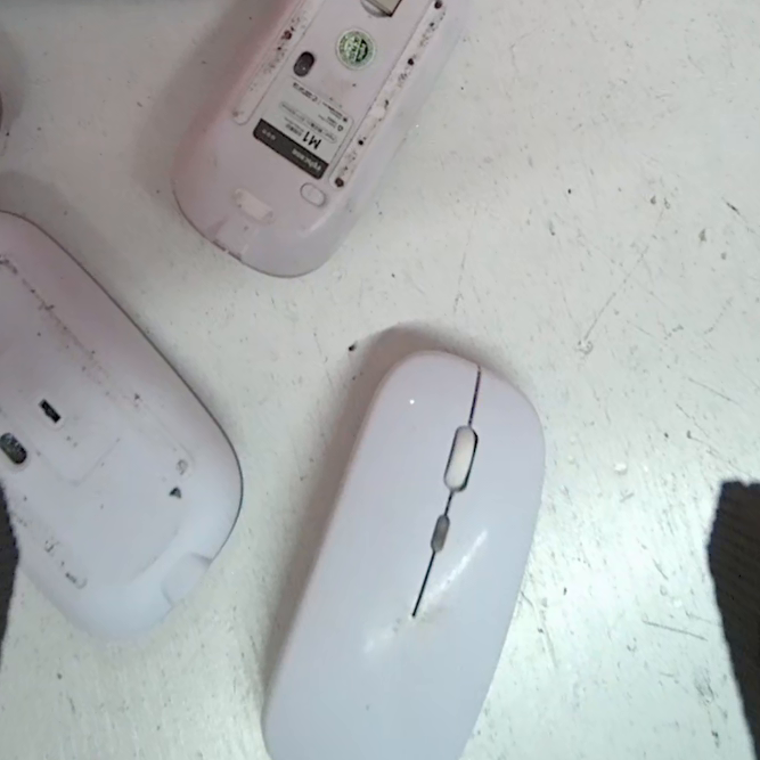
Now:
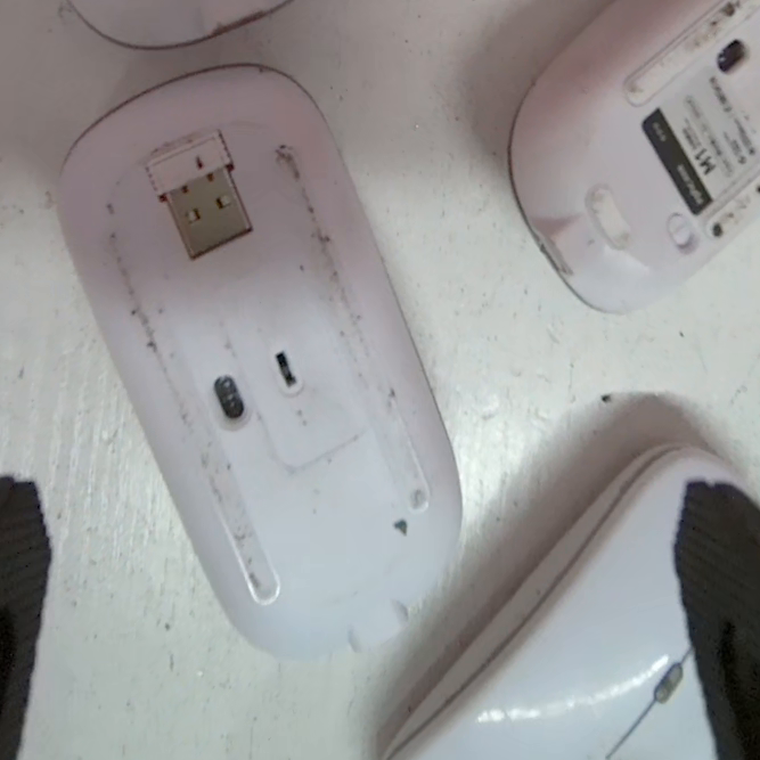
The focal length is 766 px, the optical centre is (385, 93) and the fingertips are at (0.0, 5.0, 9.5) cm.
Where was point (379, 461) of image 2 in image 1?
[142, 450]
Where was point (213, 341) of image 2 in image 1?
out of view
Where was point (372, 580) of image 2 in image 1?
[166, 543]
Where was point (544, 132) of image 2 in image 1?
[188, 170]
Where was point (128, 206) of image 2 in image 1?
out of view
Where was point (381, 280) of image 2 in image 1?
[121, 326]
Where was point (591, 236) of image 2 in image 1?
[244, 224]
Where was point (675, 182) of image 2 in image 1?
[294, 163]
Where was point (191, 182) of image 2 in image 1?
out of view
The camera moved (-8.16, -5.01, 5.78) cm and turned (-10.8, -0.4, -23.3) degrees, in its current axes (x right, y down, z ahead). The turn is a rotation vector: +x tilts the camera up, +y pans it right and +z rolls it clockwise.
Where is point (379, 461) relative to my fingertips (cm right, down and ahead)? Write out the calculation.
Match in image 1: (142, 450)
Lens distortion: small
With the camera's turn undone = (142, 450) rotated by (10.8, 0.4, 23.3) degrees = (74, 176)
Parallax in x = 74 - 379 = -305 px
Pixels from centre = 74 - 385 = -311 px
Depth = (focal length × move right - pixels from centre × move ahead) / parallax = (766 × (-8.16) - (-311) × 5.78) / (-305) = (-6250.56 - (-1797.58)) / (-305) = -4452.98 / (-305) = 14.6 cm
Right of the camera ≈ -0.1 cm
Down from the camera ≈ 6.6 cm
Offset = (right, down, depth) - fingertips = (-0.1, 6.6, 14.6) - (0.0, 5.0, 9.5) = (-0.1, 1.6, 5.1) cm
Would the fingertips close on that exact spot? no
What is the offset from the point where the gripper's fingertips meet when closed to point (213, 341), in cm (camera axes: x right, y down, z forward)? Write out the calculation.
Match in image 1: out of view, so can't triangulate
Depth ≈ 14.7 cm
Right of the camera ≈ -3.3 cm
Down from the camera ≈ 4.5 cm
Offset = (right, down, depth) - fingertips = (-3.3, 4.5, 14.7) - (0.0, 5.0, 9.5) = (-3.3, -0.5, 5.2) cm
Would the fingertips close on that exact spot? no
